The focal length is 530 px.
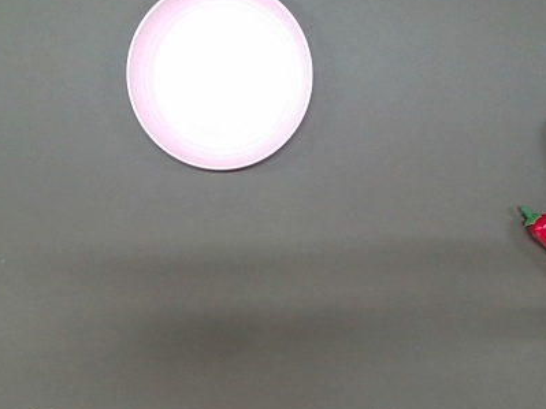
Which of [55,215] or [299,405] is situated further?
[299,405]

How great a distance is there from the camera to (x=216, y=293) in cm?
61.8

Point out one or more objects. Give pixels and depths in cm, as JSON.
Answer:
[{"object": "pink plate", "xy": [219, 74], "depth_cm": 58.1}]

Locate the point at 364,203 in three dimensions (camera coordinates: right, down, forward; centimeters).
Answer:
(10.4, -0.1, 61.3)

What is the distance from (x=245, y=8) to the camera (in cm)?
57.0

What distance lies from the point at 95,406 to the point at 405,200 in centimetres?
44.7

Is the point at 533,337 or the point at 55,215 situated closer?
the point at 55,215

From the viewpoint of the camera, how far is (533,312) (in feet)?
2.094

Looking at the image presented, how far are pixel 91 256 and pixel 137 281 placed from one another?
0.061 metres

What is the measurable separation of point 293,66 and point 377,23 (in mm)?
104

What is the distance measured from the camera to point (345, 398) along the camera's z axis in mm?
640

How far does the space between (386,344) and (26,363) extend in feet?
1.423

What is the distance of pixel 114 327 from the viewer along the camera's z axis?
2.025ft

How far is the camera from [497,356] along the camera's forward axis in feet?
2.108

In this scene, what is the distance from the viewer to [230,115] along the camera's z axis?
0.586 meters

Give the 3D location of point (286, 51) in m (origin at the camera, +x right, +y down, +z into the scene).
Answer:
(0.014, -0.164, 0.575)

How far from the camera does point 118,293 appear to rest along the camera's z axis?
2.010ft
